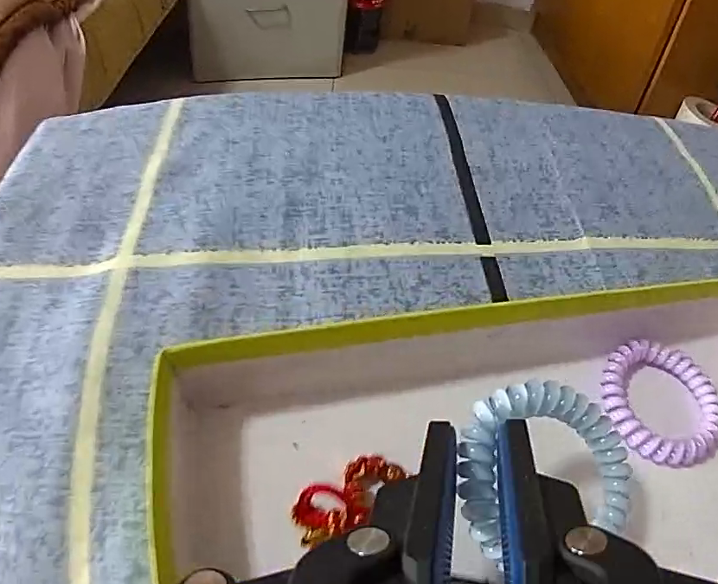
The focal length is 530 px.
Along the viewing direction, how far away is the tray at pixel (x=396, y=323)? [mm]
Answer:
~162 mm
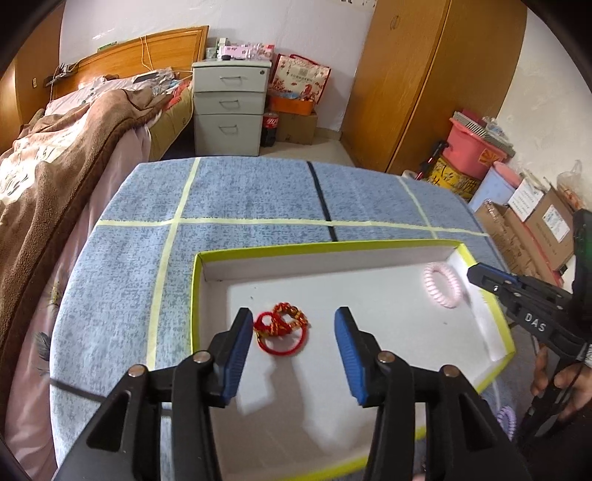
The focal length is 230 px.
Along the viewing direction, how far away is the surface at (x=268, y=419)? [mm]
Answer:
~115 mm
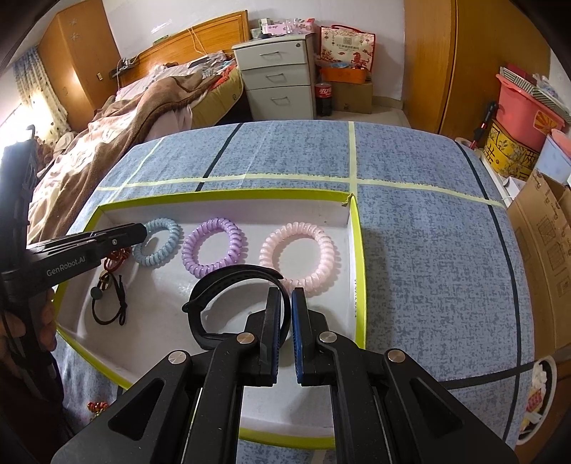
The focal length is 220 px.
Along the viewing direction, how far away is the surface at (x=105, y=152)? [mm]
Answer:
~511 mm
